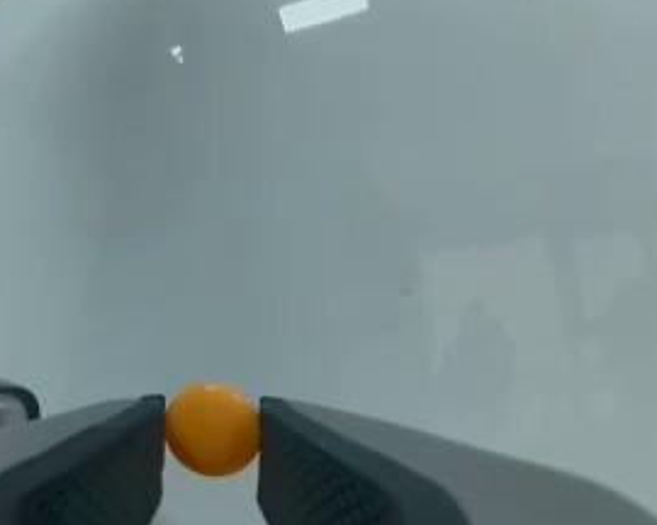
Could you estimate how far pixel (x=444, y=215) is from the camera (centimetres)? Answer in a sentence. Pixel (x=444, y=215) sits 19.6 cm from the camera.
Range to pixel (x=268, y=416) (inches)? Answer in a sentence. In camera coordinates, pixel (x=268, y=416) has a depth of 4.0 in.
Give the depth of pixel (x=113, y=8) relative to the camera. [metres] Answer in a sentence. Measured from the camera, pixel (x=113, y=8) is 0.254 m away.
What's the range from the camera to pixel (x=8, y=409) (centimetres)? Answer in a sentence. Pixel (x=8, y=409) has a depth from the camera of 11.0 cm.
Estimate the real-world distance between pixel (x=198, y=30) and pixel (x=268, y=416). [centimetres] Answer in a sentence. Measured in 3D, the distance from pixel (x=198, y=30) to pixel (x=268, y=416) is 27.0 cm.
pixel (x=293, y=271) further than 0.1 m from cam yes
